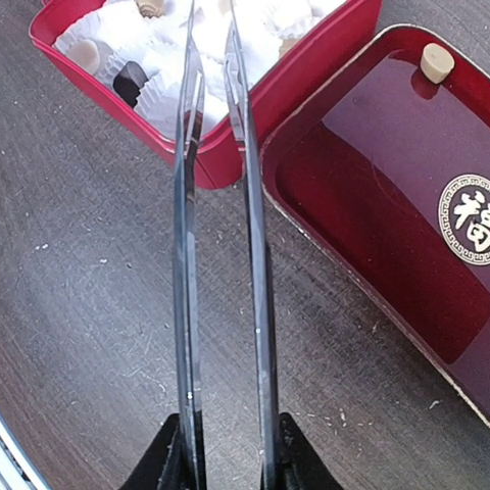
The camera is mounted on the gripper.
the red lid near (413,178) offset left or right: right: 0.110 m
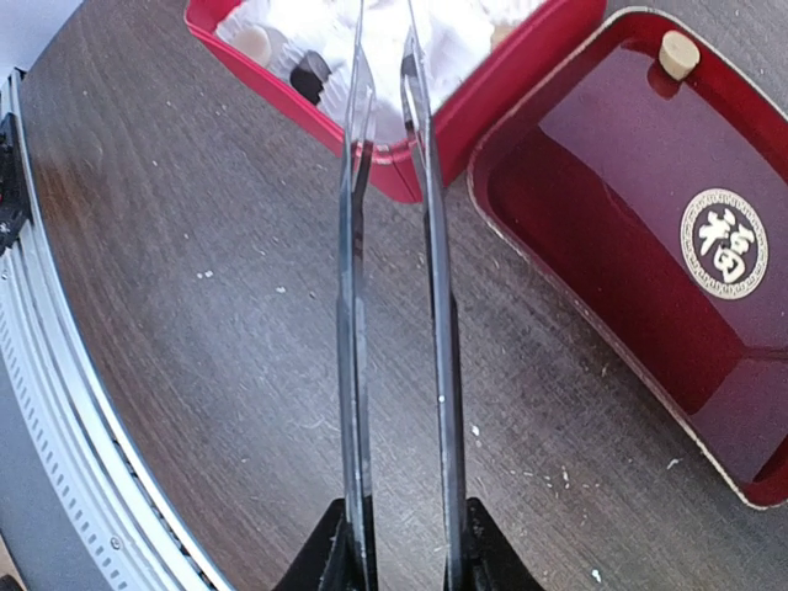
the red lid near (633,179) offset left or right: right: 0.113 m
